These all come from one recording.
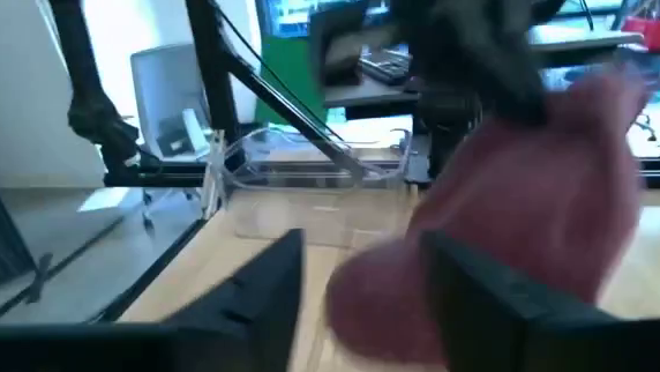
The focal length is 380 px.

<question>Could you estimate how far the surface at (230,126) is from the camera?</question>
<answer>62.4 cm</answer>
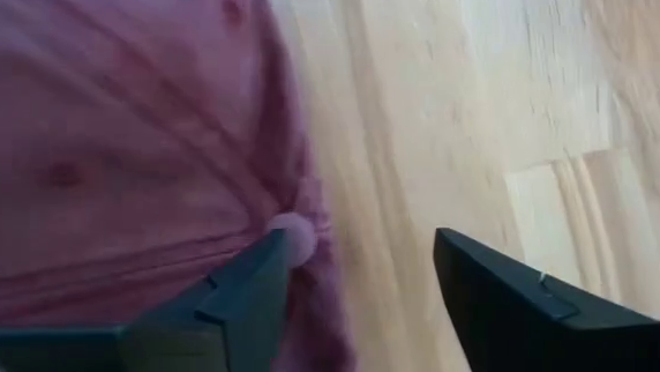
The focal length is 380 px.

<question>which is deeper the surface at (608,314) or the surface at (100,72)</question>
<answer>The surface at (100,72)</answer>
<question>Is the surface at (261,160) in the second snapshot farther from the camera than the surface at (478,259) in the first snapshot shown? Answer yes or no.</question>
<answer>Yes</answer>
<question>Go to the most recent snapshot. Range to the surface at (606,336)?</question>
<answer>5.0 cm</answer>
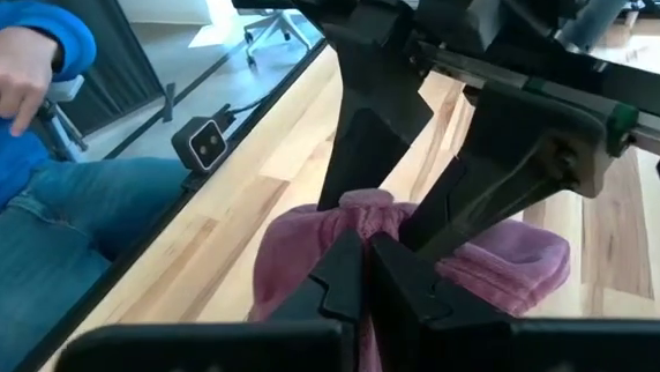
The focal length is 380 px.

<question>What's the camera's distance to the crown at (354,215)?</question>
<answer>11.9 cm</answer>
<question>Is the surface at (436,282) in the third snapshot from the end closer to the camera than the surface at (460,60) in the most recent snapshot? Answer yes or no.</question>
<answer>Yes</answer>
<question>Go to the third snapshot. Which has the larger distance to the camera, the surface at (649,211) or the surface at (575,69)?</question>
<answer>The surface at (649,211)</answer>
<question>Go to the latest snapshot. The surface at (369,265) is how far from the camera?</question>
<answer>9.1 cm</answer>
